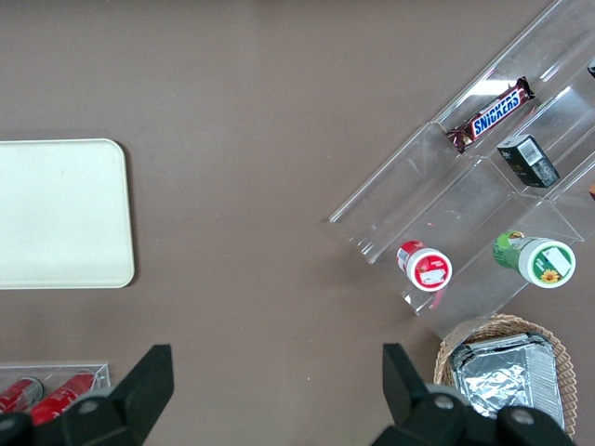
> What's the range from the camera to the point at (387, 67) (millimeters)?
About 583 mm from the camera.
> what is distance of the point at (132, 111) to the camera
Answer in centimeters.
I'd say 60.5 cm.
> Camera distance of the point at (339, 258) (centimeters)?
The camera is 62.9 cm from the point at (339, 258).
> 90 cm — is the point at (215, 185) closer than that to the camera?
yes
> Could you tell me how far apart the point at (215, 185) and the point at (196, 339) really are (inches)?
Around 10.9 in, point to point.
